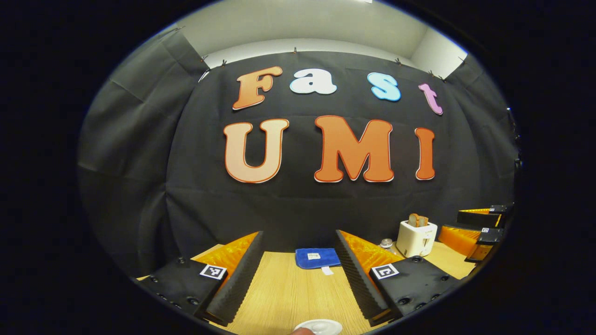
Question: At what distance from the camera does the spot at pixel (219,133) appear (m)?
Answer: Seen from the camera, the spot at pixel (219,133) lies at a depth of 0.671 m.

Question: Where along the depth axis is the spot at pixel (297,169), counting from the camera (m)?
Answer: Seen from the camera, the spot at pixel (297,169) lies at a depth of 0.659 m.

Question: Under 0.4 m from the camera, the spot at pixel (409,103)?
Answer: Nope

Question: If I'm looking through this camera, how far away is the spot at pixel (308,215) (m)?
Answer: Along the camera's viewing axis, the spot at pixel (308,215) is 0.649 m out.

Question: the depth at the spot at pixel (187,206) (m)?
Answer: The depth of the spot at pixel (187,206) is 0.595 m.

